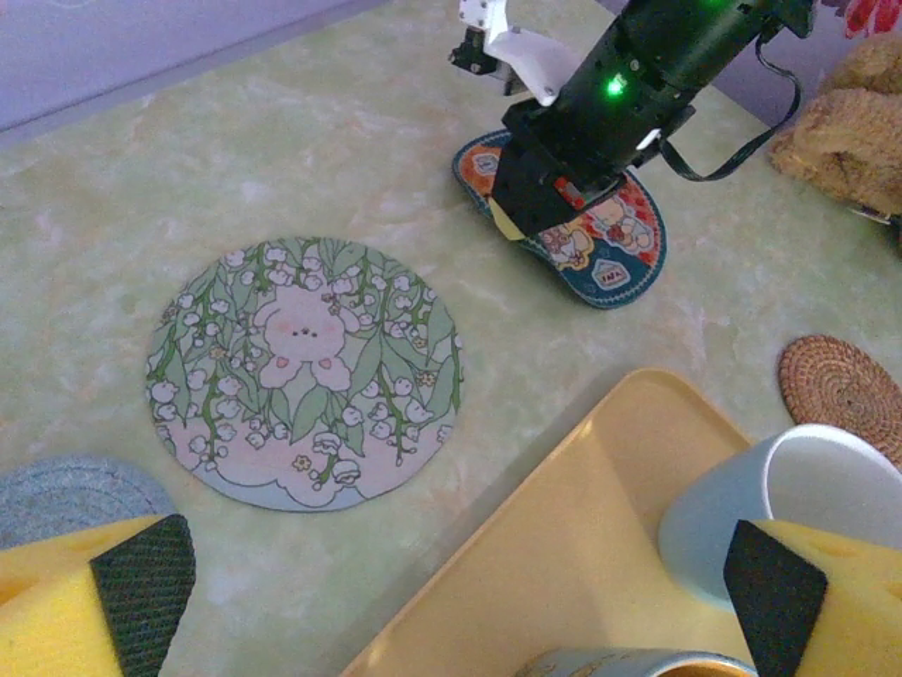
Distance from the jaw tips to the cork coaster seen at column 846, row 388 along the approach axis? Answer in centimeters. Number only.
27.5
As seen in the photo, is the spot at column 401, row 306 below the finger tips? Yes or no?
no
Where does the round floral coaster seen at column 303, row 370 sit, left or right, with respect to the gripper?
left
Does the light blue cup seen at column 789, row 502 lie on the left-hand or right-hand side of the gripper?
right
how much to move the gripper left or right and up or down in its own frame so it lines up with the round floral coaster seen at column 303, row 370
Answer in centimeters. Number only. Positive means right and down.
(-9.1, 10.2)
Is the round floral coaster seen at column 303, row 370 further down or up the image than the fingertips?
up
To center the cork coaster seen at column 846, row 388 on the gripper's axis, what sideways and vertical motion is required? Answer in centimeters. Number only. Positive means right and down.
(28.7, 15.9)
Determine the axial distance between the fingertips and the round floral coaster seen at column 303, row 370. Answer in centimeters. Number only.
20.3
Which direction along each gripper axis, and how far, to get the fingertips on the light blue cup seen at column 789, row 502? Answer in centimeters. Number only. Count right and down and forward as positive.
(17.5, 14.5, 14.6)
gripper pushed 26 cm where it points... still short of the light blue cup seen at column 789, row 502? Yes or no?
no
